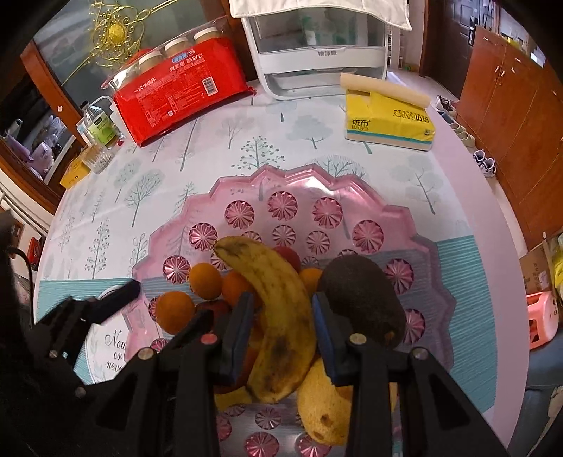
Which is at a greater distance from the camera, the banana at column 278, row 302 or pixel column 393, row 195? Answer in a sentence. Of the banana at column 278, row 302 and pixel column 393, row 195, the one farther from the camera is pixel column 393, row 195.
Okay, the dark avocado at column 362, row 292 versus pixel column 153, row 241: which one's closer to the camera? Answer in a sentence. Checking the dark avocado at column 362, row 292 against pixel column 153, row 241, the one with less depth is the dark avocado at column 362, row 292.
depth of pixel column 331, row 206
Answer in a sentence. In this image, the depth of pixel column 331, row 206 is roughly 18.9cm.
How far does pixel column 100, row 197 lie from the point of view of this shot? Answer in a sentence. The distance from the camera to pixel column 100, row 197 is 36.4cm.
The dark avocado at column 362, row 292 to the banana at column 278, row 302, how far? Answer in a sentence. The distance from the dark avocado at column 362, row 292 to the banana at column 278, row 302 is 5.6cm.
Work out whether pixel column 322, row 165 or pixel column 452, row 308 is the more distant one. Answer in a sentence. Between pixel column 322, row 165 and pixel column 452, row 308, the one lying at greater depth is pixel column 322, row 165.
